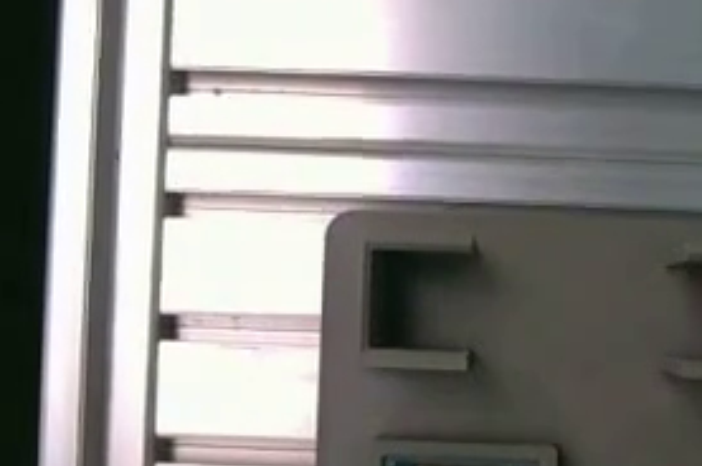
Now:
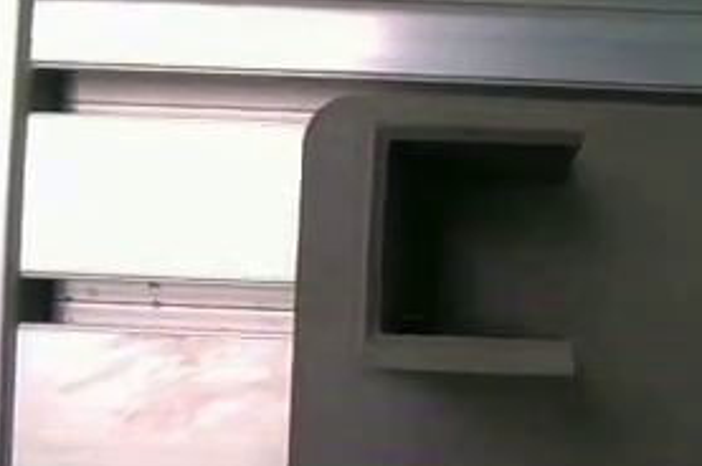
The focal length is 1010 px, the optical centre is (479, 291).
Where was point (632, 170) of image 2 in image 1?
[513, 252]
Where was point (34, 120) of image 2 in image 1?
[167, 221]
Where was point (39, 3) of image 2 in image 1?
[170, 153]
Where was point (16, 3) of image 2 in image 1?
[156, 154]
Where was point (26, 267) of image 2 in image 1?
[162, 308]
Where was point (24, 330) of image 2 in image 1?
[161, 345]
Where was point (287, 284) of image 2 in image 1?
[316, 317]
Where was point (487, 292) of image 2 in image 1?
[430, 322]
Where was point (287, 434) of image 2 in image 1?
[316, 404]
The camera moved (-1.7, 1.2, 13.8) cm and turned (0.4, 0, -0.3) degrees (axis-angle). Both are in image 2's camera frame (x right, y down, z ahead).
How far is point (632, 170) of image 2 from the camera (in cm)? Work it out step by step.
Match in image 1: (513, 252)
Lens distortion: small
Corrected for the turn = (513, 252) rotated by (-0.4, 0, 0.3) degrees = (513, 259)
Disparity in x = 513 - 632 = -119 px
Pixels from centre = 513 - 479 = 34 px
Depth = (focal length * move right - pixels from centre * move ahead) / disparity = (1010 * (-1.7) - 34 * 13.8) / (-119) = (-1717 - 469.2) / (-119) = -2186.2 / (-119) = 18.4 cm
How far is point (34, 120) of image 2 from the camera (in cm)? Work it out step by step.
Match in image 1: (167, 221)
Lens distortion: small
Corrected for the turn = (167, 221) rotated by (-0.4, 0, 0.3) degrees = (167, 226)
Disparity in x = 167 - 34 = 133 px
Pixels from centre = 167 - 479 = -312 px
Depth = (focal length * move right - pixels from centre * move ahead) / disparity = (1010 * (-1.7) - (-312) * 13.8) / 133 = (-1717 - (-4305.6)) / 133 = 2588.6 / 133 = 19.5 cm
